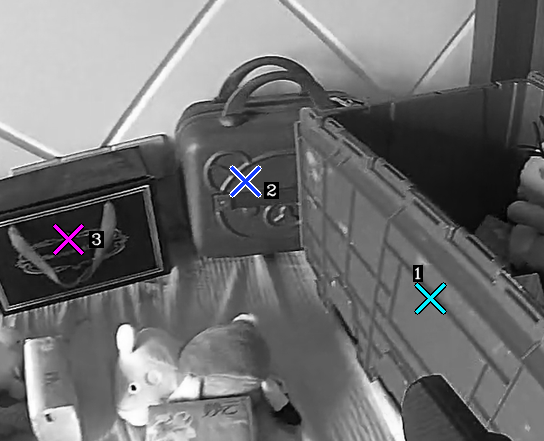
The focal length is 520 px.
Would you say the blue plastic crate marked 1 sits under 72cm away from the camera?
Yep
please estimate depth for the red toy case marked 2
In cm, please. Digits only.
73.5
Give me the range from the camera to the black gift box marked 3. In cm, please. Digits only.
69.3
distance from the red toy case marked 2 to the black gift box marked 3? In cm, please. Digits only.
26.5
